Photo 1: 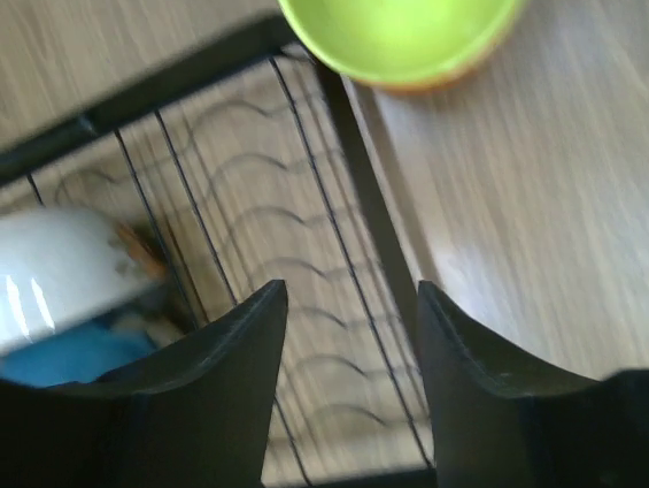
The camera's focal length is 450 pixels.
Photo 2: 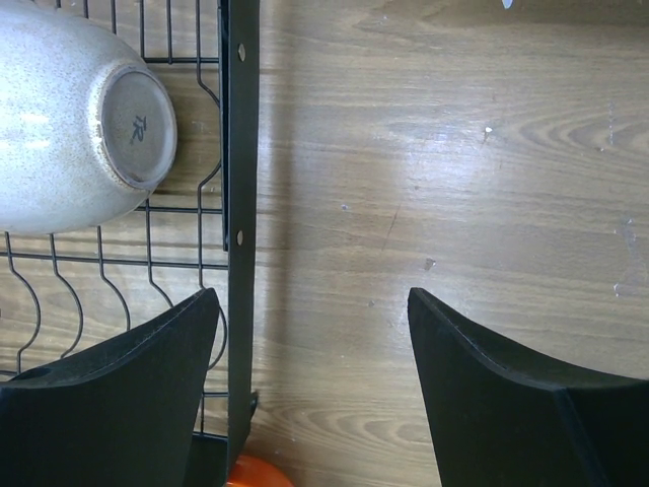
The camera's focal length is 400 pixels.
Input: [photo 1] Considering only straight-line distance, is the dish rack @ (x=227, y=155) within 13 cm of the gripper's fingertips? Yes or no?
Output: no
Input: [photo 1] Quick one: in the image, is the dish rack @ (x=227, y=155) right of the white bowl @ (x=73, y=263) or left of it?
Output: right
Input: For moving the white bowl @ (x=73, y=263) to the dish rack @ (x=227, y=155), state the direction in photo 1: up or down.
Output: up
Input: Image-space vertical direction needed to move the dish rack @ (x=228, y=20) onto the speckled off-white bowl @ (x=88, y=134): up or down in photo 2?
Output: down
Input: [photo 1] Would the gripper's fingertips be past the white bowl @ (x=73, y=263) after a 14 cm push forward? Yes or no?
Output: yes
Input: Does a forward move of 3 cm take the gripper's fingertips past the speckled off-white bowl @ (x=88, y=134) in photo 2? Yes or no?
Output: no
